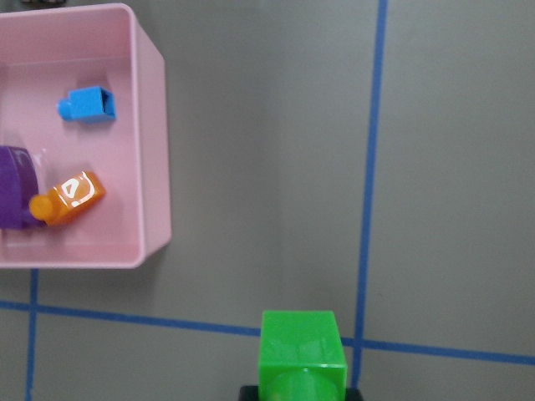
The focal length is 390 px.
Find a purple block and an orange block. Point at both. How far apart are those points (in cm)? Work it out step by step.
Purple block: at (17, 173), depth ≈ 44.5 cm
Orange block: at (73, 196), depth ≈ 43.9 cm
Gap across the image ≈ 7.3 cm
Depth gap = 44.5 - 43.9 = 0.6 cm
Distance = √(gap across the image² + depth gap²) = √(7.3² + 0.6²) = 7.3 cm
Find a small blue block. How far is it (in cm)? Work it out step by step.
Pixel: (88, 104)
Opposite edges: (84, 88), (87, 122)
Size in pixels = √((87 - 84)² + (122 - 88)²) = 34 px
Physical size ≈ 3.8 cm
Distance from the camera = focal length × physical size / size in pixels = 390 × 3.8 / 34 = 43.6 cm
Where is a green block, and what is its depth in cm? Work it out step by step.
Pixel: (302, 363)
Opposite edges: (260, 355), (343, 355)
Size in pixels = 343 - 260 = 83 px
Physical size ≈ 3.4 cm
Distance from the camera = focal length × physical size / size in pixels = 390 × 3.4 / 83 = 16.0 cm
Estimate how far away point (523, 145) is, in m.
0.42
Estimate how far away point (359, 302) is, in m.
0.44
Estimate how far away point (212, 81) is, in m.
0.45
